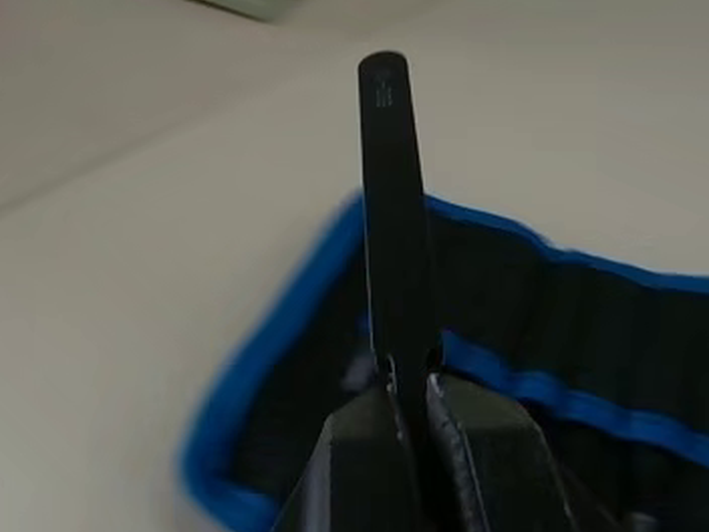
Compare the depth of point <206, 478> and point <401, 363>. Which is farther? point <206, 478>
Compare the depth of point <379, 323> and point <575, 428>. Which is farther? point <575, 428>
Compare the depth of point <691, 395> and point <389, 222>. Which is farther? point <691, 395>
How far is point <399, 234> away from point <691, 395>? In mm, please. 174 mm
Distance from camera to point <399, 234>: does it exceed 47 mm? yep
